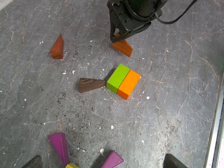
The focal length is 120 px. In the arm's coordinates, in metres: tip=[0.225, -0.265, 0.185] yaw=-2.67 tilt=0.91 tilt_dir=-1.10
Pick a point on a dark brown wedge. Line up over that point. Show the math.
Dark brown wedge: at (91, 84)
Going straight down, the gripper lands at: (103, 158)
Offset right in the picture ≈ -0.027 m
Offset up in the picture ≈ 0.144 m
Picture right, in the arm's axes = (cos(yaw), sin(yaw)) = (cos(-2.67), sin(-2.67)) = (-0.891, -0.454)
Picture up, in the arm's axes = (-sin(yaw), cos(yaw)) = (0.454, -0.891)
Move = offset right × picture right + offset up × picture up = -0.027 × (-0.891, -0.454) + 0.144 × (0.454, -0.891) = (0.089, -0.116) m
Goal = tip + move = (0.225, -0.265) + (0.089, -0.116) = (0.314, -0.381) m
Length of the move = √(0.089² + (-0.116)²) = 0.146 m
Already lined up (within 0.02 m)? 0.146 ≥ 0.02, so no
